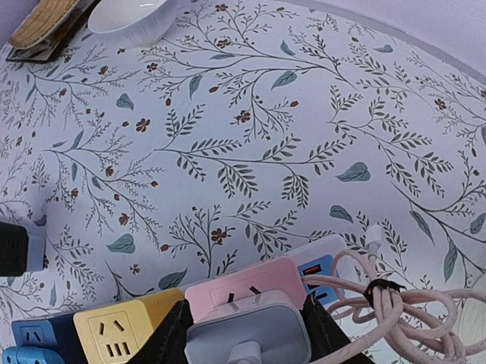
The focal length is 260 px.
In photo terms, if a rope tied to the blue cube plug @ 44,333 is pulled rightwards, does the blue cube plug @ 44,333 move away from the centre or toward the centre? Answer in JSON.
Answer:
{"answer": "toward the centre"}
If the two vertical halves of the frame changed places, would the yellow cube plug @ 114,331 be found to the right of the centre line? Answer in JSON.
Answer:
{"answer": "yes"}
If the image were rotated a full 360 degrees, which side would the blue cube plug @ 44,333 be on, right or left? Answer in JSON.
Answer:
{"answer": "left"}
